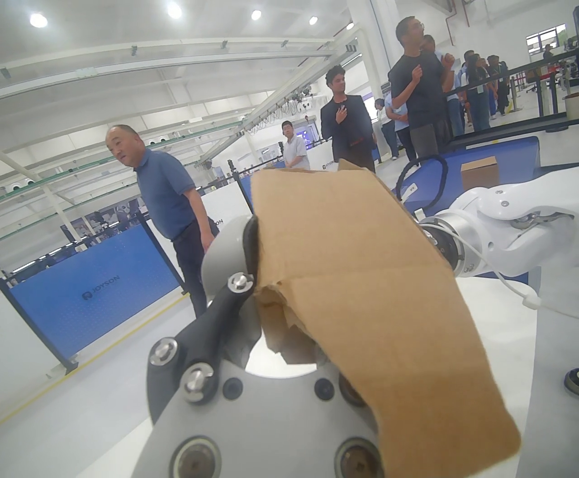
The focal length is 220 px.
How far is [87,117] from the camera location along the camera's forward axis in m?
3.52

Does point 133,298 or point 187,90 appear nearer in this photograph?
point 133,298

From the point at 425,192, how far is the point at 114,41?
4507 millimetres

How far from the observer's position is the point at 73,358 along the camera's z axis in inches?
93.20

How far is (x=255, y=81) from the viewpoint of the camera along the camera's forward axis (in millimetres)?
5359

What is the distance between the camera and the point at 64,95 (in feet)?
10.35

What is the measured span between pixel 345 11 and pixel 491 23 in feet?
10.09

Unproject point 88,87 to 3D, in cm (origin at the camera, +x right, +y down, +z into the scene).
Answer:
(-321.7, -251.5, 330.4)

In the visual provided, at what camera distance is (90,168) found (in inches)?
165.61

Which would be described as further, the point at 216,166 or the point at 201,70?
the point at 216,166

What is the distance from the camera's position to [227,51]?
415.5cm

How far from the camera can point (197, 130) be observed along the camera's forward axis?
5.28 m

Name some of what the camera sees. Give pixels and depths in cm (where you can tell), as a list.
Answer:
- carton (362, 280)
- small closed brown box (479, 171): 54.0 cm

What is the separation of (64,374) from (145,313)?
40.86 inches

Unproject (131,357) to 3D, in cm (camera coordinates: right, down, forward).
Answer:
(-150.8, 119.7, 209.2)

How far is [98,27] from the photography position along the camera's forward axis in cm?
254.0

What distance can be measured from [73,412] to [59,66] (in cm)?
412.2
